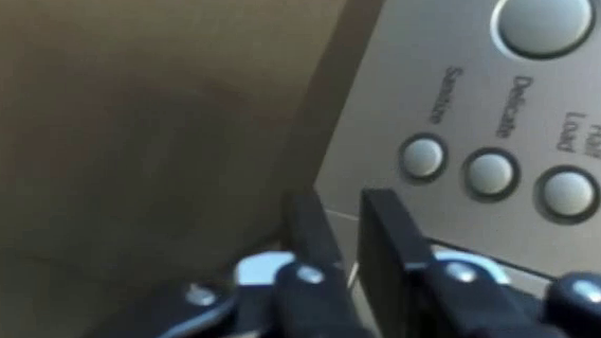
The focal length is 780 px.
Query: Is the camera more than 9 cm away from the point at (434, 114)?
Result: Yes
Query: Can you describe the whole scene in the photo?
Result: The photo shows a tilted, close-up view of an appliance control panel with round buttons and printed labels. A plain brownish surface fills the left side. Dark gripper parts with visible screws run along the bottom edge.
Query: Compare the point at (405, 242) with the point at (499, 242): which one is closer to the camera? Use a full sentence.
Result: Looking at the point at (405, 242) and the point at (499, 242), what sits nearer the lens is the point at (405, 242).
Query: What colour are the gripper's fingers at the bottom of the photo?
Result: The gripper's fingers are black.
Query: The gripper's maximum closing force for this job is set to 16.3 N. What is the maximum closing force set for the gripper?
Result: The maximum closing force is set to 16.3 N.
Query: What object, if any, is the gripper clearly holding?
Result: The gripper isn't clearly holding any object.
